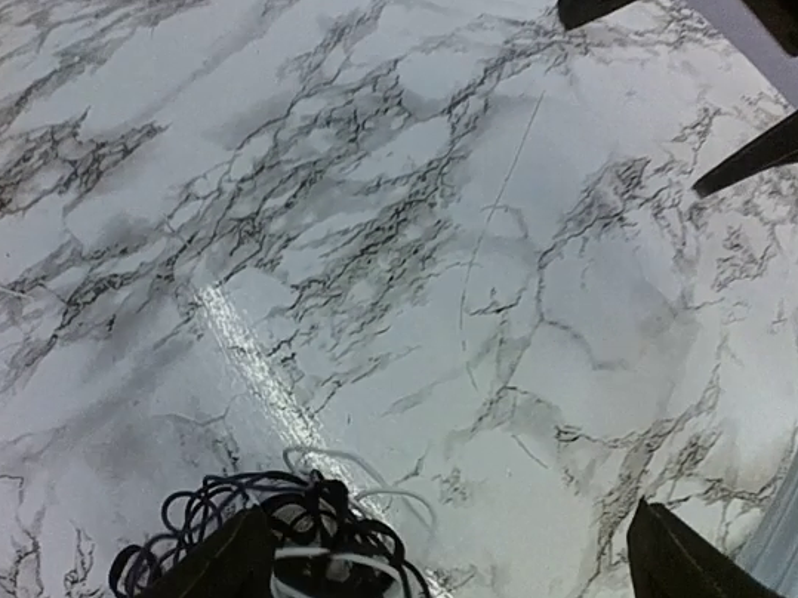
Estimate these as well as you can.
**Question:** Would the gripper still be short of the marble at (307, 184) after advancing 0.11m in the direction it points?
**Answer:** Yes

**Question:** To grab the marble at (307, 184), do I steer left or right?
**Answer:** left

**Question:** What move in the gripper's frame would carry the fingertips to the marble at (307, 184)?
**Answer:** Left 0.072m, up 0.029m, forward 0.180m

